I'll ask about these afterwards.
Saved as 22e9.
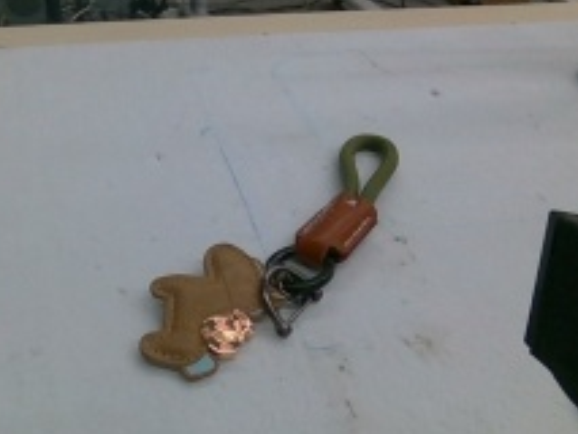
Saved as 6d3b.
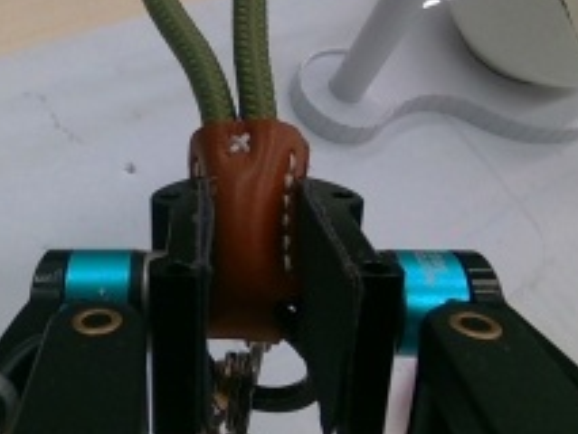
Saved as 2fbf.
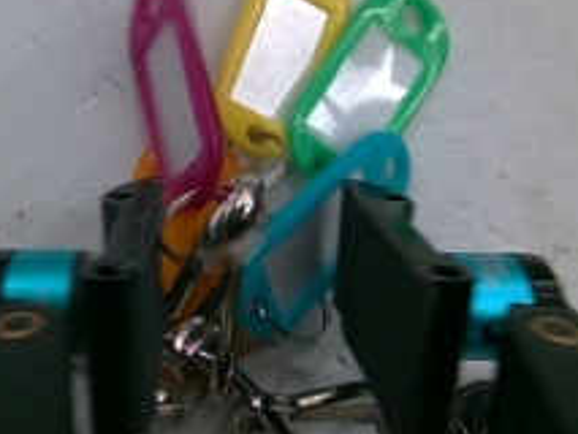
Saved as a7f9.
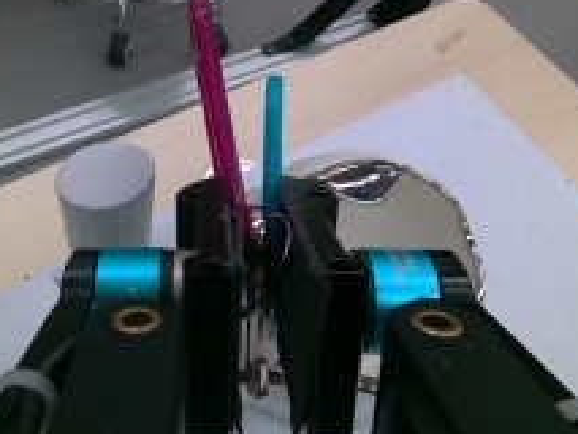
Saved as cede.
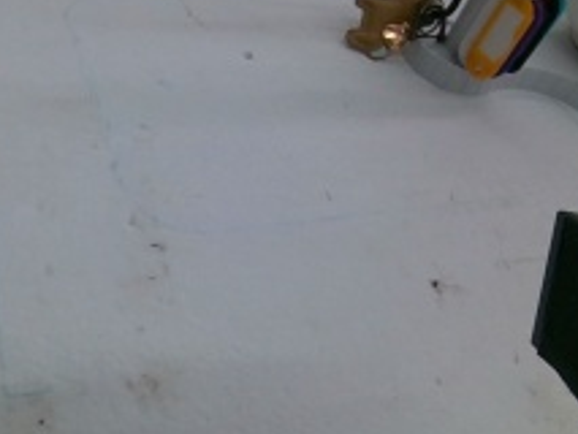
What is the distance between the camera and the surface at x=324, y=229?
Roughly 9.9 in.
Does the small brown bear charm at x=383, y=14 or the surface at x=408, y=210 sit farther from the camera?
The small brown bear charm at x=383, y=14.
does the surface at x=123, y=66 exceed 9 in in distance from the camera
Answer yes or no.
Yes.
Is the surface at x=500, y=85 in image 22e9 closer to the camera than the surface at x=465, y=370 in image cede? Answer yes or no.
No.
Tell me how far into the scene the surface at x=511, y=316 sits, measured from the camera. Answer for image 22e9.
Roughly 9.5 in.
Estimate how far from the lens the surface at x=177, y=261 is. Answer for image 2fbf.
Roughly 3.4 in.
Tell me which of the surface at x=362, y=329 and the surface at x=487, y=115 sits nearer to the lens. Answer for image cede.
The surface at x=362, y=329.
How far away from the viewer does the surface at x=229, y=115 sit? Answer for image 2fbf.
Roughly 4.4 in.
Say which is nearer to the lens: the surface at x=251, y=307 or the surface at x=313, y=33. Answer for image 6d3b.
The surface at x=251, y=307.
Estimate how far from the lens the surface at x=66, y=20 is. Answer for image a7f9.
Roughly 50.8 in.
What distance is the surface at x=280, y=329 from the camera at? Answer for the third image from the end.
Roughly 4.1 in.
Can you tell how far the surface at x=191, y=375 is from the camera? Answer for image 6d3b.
Roughly 3.1 in.
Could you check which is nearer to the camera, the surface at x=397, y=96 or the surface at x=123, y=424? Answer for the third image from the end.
The surface at x=123, y=424.
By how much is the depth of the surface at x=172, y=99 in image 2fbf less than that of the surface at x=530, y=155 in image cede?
9.0 in.
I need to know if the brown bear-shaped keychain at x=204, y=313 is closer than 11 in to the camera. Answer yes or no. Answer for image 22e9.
Yes.
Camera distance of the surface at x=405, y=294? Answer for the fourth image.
Roughly 3.3 in.
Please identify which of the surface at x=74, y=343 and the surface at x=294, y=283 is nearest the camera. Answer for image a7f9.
The surface at x=74, y=343.
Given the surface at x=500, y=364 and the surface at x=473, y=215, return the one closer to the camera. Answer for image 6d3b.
The surface at x=500, y=364.
